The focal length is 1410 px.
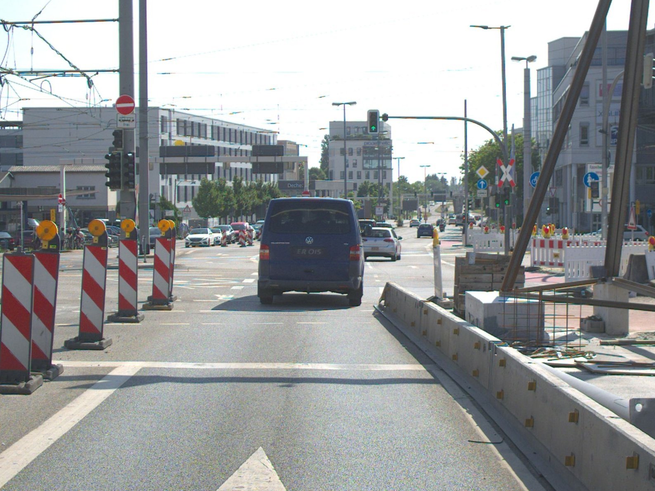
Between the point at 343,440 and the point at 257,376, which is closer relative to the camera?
the point at 343,440

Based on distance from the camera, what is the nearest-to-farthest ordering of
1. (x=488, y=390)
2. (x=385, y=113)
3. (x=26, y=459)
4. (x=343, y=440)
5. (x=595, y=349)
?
(x=26, y=459) < (x=343, y=440) < (x=488, y=390) < (x=595, y=349) < (x=385, y=113)

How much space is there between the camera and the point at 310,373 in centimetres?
1404

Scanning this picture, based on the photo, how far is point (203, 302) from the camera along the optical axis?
991 inches

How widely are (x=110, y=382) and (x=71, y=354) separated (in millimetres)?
2798

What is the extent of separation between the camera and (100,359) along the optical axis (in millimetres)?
15193

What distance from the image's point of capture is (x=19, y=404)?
1196 centimetres

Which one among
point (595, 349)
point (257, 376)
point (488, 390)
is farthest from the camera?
point (595, 349)

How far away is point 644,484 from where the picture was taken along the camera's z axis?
6291 millimetres

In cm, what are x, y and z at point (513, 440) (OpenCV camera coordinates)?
(130, 135, 987)

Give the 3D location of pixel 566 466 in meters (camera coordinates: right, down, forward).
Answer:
(1.39, 1.28, 8.25)

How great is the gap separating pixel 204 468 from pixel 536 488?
2.02 meters

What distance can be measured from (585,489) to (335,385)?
5.46 metres

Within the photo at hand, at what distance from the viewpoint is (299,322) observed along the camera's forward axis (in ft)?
68.5

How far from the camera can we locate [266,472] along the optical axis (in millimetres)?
8560

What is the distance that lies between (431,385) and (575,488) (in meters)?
5.25

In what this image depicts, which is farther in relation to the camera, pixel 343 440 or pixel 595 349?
pixel 595 349

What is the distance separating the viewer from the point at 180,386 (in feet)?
43.1

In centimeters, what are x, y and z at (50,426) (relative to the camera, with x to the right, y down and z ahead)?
(-202, 131, 1029)

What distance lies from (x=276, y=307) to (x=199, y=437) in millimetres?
14479

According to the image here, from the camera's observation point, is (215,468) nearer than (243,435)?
Yes

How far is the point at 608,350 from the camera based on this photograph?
17.0m

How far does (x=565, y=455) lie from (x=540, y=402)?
3.69 feet
